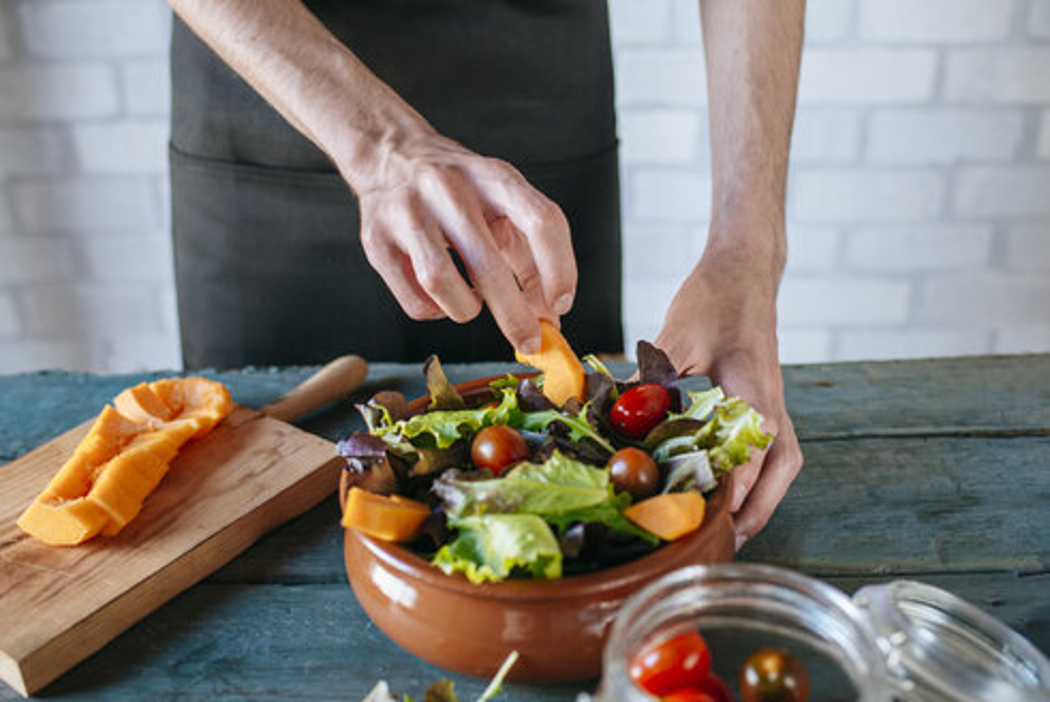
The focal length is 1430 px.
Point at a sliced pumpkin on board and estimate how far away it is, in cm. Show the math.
Position in the image: (125, 459)
Endpoints: (37, 538), (214, 382)
Size in pixels = √((214 - 37)² + (538 - 382)²) = 236 px
Real size ≈ 16.2 cm
Depth = focal length · real size / size in pixels = 1430 · 16.2 / 236 = 98.2 cm
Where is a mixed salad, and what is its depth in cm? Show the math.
Position in the image: (544, 467)
Endpoints: (351, 489), (770, 437)
Size in pixels = √((770 - 351)² + (489 - 437)²) = 422 px
Real size ≈ 24.5 cm
Depth = focal length · real size / size in pixels = 1430 · 24.5 / 422 = 83.0 cm
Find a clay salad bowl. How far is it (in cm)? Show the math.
Position in the image: (512, 606)
Endpoints: (358, 598), (730, 559)
Size in pixels = √((730 - 358)² + (598 - 559)²) = 374 px
Real size ≈ 20.4 cm
Depth = focal length · real size / size in pixels = 1430 · 20.4 / 374 = 78.0 cm
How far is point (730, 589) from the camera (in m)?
0.743
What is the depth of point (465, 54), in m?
1.312
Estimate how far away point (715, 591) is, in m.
0.742
